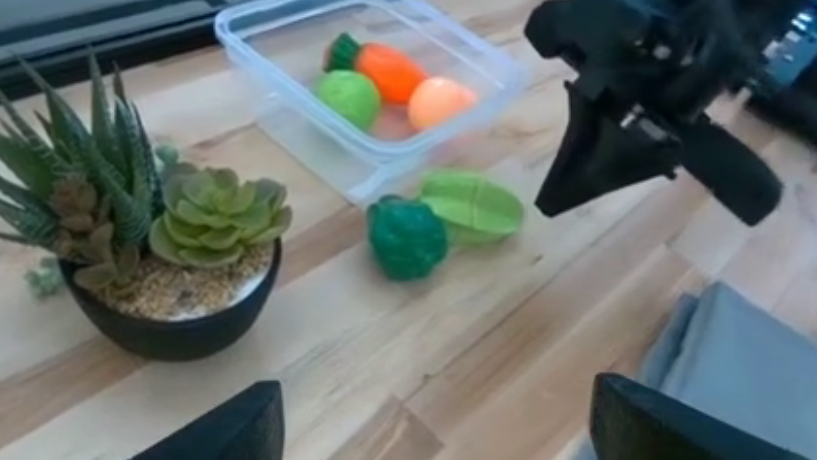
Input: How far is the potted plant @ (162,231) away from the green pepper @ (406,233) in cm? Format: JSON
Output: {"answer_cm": 14.4}
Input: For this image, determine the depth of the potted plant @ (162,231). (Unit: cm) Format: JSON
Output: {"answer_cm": 28.2}
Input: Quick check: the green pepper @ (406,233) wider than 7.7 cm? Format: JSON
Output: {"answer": false}
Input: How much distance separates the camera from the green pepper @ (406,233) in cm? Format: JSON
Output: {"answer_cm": 37.0}
